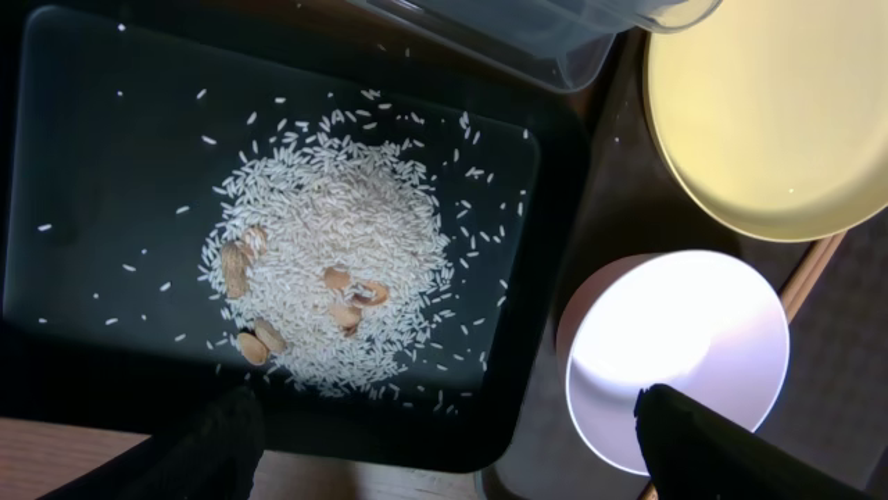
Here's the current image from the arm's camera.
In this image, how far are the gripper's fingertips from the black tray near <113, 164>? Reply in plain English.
The distance separating the black tray near <113, 164> from the fingertips is 21.3 cm.
